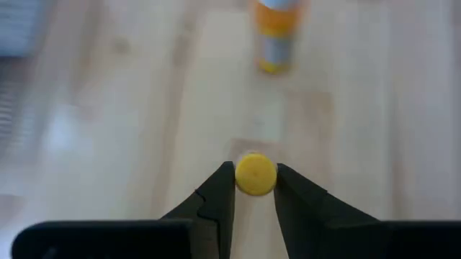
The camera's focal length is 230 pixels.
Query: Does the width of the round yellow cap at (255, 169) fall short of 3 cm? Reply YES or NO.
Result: YES
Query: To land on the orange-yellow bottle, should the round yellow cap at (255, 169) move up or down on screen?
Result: up
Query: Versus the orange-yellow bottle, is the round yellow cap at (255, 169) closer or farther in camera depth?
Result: closer
